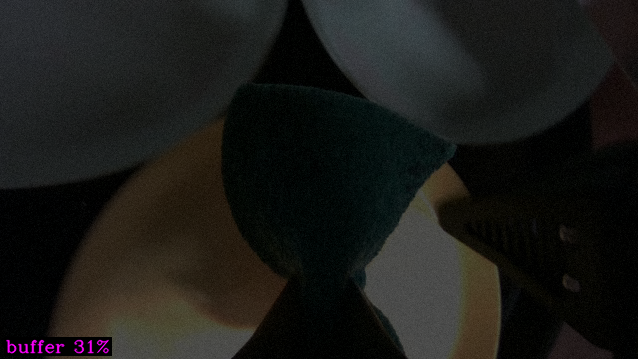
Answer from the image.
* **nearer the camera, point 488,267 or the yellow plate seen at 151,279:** the yellow plate seen at 151,279
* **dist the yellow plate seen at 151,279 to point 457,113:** 16.2cm
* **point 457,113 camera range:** 16.9cm
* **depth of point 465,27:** 17.5cm
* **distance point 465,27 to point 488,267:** 13.0cm
